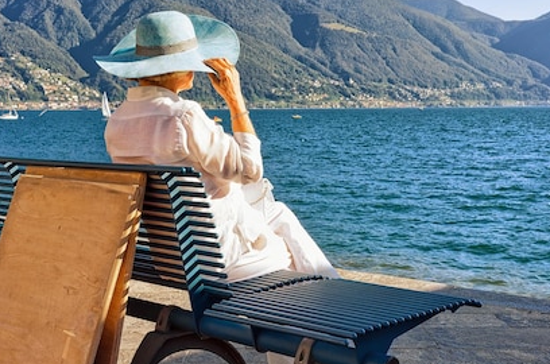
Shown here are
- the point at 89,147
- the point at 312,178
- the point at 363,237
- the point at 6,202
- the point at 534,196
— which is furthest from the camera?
the point at 89,147

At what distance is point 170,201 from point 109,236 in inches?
10.5

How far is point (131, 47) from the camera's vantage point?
3565mm

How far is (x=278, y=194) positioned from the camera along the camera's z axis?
30889 millimetres

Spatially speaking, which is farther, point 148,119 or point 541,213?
point 541,213

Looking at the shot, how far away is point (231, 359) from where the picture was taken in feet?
12.0

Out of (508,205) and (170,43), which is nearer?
(170,43)

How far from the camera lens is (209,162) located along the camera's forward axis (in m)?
3.19

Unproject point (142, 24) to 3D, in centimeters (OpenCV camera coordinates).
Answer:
(-54, -64, 340)

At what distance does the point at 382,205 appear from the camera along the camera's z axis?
28.3 m

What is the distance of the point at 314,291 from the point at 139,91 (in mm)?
1064

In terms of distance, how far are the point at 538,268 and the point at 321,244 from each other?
477cm

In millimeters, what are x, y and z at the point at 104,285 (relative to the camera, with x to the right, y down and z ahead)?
(-601, 364, 2945)

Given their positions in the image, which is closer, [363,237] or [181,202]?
[181,202]

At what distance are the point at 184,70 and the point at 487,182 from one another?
34823 millimetres

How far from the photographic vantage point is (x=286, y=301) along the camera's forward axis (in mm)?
3006

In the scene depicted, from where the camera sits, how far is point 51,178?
3.33 meters

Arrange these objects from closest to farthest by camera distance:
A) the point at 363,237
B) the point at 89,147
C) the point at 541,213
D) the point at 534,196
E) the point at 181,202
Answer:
the point at 181,202, the point at 363,237, the point at 541,213, the point at 534,196, the point at 89,147

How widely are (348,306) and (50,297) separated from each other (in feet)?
3.65

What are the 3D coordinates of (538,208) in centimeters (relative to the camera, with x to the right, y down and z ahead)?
(872, 87, 2780)

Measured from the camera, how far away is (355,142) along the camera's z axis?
71503 mm

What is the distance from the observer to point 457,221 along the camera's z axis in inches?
948

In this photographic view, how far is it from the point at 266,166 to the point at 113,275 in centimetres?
4275
